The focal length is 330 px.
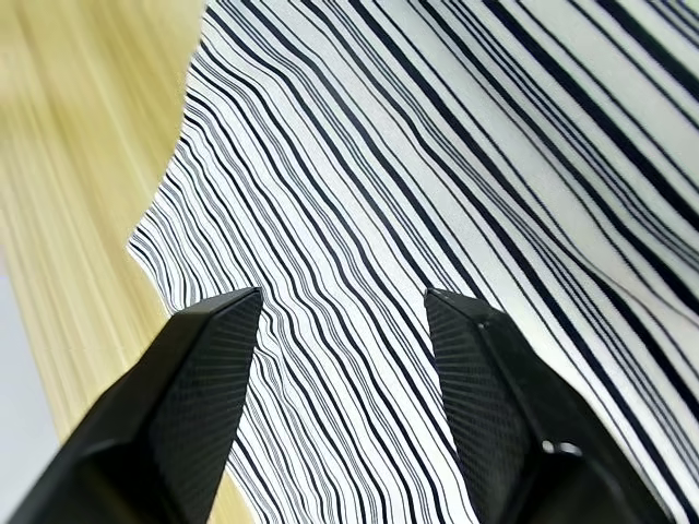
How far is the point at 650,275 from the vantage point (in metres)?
0.099

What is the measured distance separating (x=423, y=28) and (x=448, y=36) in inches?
0.45

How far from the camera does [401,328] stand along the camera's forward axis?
0.505 ft

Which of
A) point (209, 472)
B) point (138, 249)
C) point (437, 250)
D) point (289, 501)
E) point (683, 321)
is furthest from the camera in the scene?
point (138, 249)

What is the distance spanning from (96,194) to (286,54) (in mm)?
292

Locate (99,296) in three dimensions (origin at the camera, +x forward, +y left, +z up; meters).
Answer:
(0.382, 0.291, -0.017)

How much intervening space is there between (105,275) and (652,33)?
453 millimetres

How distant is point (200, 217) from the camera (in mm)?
236

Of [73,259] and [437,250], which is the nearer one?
[437,250]

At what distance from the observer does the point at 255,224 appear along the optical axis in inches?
7.96

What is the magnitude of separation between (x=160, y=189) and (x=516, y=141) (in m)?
0.260

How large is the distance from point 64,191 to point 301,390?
41.7 cm

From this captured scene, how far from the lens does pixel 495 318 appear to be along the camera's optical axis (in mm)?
69

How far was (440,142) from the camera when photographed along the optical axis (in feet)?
0.428

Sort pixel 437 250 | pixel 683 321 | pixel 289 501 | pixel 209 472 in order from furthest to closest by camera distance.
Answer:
pixel 289 501, pixel 437 250, pixel 683 321, pixel 209 472

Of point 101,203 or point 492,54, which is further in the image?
point 101,203

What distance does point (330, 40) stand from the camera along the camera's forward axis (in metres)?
0.153

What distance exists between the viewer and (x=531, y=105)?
4.32 inches

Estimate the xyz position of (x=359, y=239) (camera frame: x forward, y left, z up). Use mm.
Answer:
(160, -4, 20)

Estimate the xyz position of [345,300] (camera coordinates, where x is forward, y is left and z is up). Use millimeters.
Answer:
(170, 3, -10)

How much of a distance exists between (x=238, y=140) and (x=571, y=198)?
0.177 metres

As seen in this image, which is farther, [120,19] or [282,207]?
[120,19]

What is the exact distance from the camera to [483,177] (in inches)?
4.85
